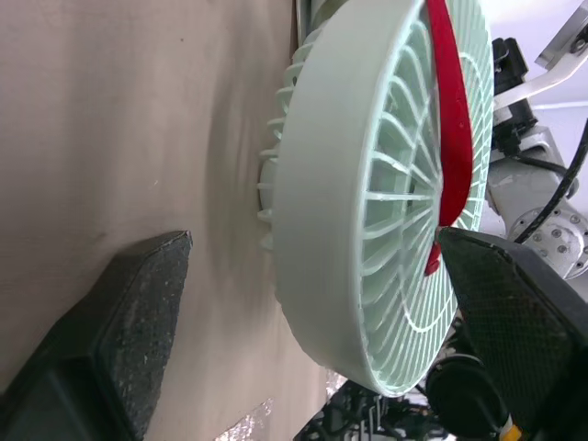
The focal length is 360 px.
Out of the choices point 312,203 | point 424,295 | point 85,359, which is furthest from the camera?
point 424,295

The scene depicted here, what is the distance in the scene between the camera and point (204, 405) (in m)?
0.114

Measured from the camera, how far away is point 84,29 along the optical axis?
7.2 cm

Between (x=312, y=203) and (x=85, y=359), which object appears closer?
(x=85, y=359)

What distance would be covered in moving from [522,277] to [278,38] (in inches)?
5.38

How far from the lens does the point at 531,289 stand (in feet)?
0.211

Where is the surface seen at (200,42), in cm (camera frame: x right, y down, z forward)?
(-2.7, -5.3, 10.7)

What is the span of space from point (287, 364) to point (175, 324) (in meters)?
0.110

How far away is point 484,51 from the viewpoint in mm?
139

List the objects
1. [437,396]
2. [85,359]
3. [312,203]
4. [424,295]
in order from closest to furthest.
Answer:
[85,359]
[312,203]
[424,295]
[437,396]

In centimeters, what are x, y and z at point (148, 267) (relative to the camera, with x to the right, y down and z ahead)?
(-2.9, 0.9, 7.3)

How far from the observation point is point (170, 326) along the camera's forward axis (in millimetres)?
83

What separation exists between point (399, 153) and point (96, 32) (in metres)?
0.073

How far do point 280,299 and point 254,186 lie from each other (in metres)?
0.058

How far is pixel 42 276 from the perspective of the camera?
0.067 m

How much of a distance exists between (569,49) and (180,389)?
0.982 ft

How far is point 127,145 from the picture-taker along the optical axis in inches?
3.24

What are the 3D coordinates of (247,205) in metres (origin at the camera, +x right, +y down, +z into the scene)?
(-0.017, -0.006, 0.135)

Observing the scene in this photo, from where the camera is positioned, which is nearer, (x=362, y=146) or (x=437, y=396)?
(x=362, y=146)

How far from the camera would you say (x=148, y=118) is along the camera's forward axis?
8.8 centimetres

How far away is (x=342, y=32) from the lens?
0.264 ft

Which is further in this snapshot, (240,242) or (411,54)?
(240,242)
